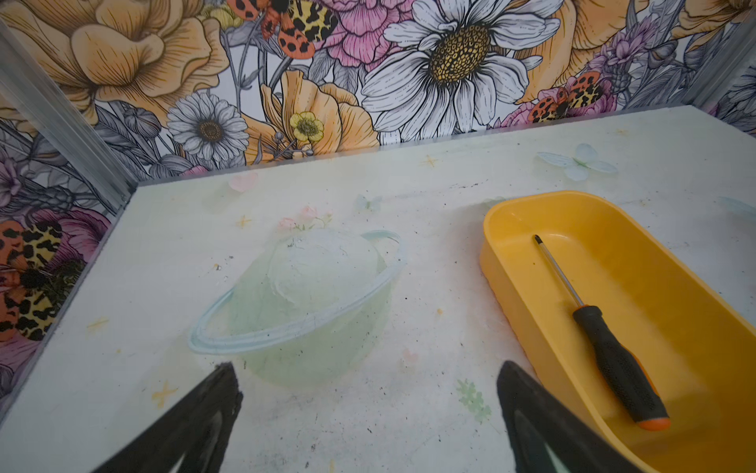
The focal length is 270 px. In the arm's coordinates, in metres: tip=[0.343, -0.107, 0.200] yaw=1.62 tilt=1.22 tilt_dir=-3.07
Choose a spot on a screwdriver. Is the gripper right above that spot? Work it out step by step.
Screwdriver: at (620, 368)
Going straight down, the gripper lands at: (380, 450)
Error right in the picture ≈ 0.224 m
Error up in the picture ≈ 0.051 m
Picture right, in the arm's axes = (cos(yaw), sin(yaw)) = (cos(1.62), sin(1.62)) = (-0.049, 0.999)
Picture up, in the arm's axes = (-sin(yaw), cos(yaw)) = (-0.999, -0.049)
Move = error right · picture right + error up · picture up = 0.224 · (-0.049, 0.999) + 0.051 · (-0.999, -0.049) = (-0.062, 0.221) m
New position = tip + move = (0.343, -0.107) + (-0.062, 0.221) = (0.281, 0.114) m
Length of the move = √((-0.062)² + 0.221²) = 0.230 m
Lined up (within 0.02 m)? 0.230 ≥ 0.02, so no
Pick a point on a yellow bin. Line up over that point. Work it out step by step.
Yellow bin: at (675, 347)
Going straight down, the gripper lands at: (380, 450)
Error right in the picture ≈ 0.303 m
Error up in the picture ≈ 0.073 m
Picture right, in the arm's axes = (cos(yaw), sin(yaw)) = (cos(1.62), sin(1.62)) = (-0.049, 0.999)
Picture up, in the arm's axes = (-sin(yaw), cos(yaw)) = (-0.999, -0.049)
Move = error right · picture right + error up · picture up = 0.303 · (-0.049, 0.999) + 0.073 · (-0.999, -0.049) = (-0.088, 0.299) m
New position = tip + move = (0.343, -0.107) + (-0.088, 0.299) = (0.255, 0.192) m
Length of the move = √((-0.088)² + 0.299²) = 0.312 m
Already lined up (within 0.02 m)? 0.312 ≥ 0.02, so no
